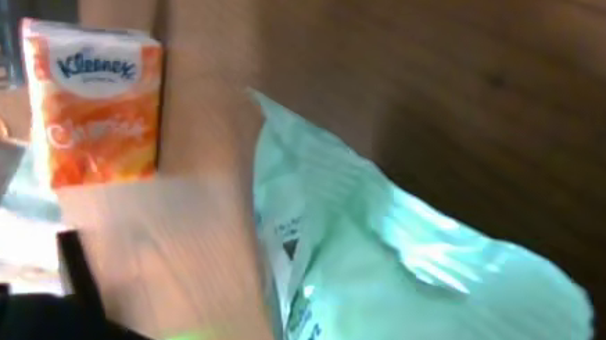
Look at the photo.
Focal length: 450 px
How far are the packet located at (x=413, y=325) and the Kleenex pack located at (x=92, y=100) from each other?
It comes to 190 mm.
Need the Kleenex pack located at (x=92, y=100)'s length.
Around 73 mm long.
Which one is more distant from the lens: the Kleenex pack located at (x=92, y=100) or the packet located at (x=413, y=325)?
I'd go with the Kleenex pack.
